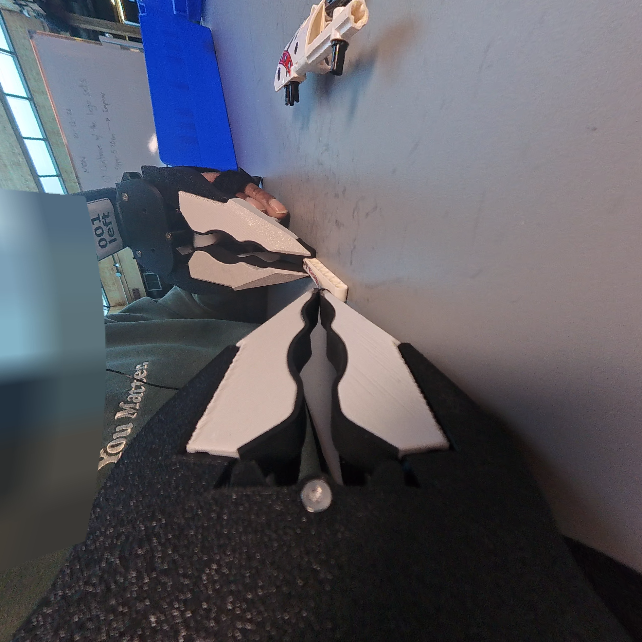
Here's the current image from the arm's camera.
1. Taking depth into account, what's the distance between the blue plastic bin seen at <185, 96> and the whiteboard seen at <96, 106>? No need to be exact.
Approx. 2.2 metres.
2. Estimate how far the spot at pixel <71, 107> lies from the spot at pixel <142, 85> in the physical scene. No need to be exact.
Approx. 0.5 metres.
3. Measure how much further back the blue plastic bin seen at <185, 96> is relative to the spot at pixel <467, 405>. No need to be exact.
Approx. 0.3 metres.
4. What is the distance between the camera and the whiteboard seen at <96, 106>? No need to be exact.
Approx. 1.8 metres.
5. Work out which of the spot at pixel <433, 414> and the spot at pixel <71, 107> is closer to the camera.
The spot at pixel <433, 414>.
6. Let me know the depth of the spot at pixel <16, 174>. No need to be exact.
Approx. 3.8 metres.
